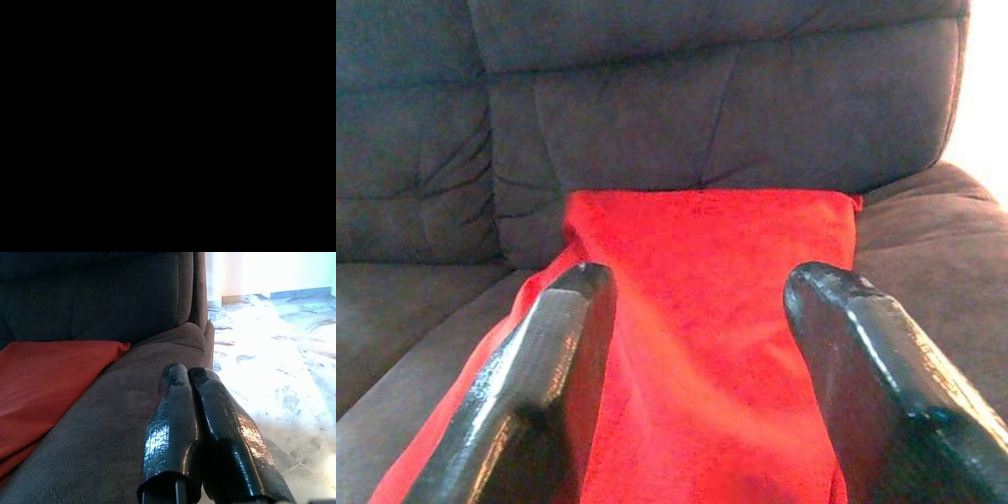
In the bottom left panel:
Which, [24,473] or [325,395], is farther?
[325,395]

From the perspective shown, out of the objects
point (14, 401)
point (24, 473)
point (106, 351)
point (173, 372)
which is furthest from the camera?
point (106, 351)

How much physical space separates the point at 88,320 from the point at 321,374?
119.7 centimetres

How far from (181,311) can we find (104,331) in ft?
0.667

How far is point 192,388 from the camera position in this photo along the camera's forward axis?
0.239 feet

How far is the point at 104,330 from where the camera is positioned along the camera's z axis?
538mm

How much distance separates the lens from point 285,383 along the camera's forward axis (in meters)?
1.109

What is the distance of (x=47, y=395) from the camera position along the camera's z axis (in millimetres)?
360

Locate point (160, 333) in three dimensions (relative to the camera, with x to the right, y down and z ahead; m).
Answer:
(-0.018, -0.102, 0.527)

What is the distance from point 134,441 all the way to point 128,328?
1.135 feet

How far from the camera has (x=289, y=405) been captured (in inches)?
38.61

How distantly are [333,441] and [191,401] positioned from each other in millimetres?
999

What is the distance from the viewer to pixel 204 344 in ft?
1.785

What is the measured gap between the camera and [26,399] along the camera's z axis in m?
0.344

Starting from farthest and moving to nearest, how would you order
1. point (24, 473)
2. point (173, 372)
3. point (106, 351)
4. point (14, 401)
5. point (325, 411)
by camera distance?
point (325, 411) > point (106, 351) > point (14, 401) > point (24, 473) > point (173, 372)

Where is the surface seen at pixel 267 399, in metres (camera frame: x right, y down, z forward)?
(0.492, 0.121, 1.032)

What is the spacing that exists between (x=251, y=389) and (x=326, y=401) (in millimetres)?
330

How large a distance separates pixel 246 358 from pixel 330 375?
44.8 centimetres

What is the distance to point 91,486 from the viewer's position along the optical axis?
0.206 metres

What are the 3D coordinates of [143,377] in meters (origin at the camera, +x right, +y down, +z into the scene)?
(-0.042, 0.004, 0.359)

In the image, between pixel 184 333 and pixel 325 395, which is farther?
pixel 325 395

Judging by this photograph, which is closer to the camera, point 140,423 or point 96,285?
point 140,423

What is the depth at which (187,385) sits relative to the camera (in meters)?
0.071
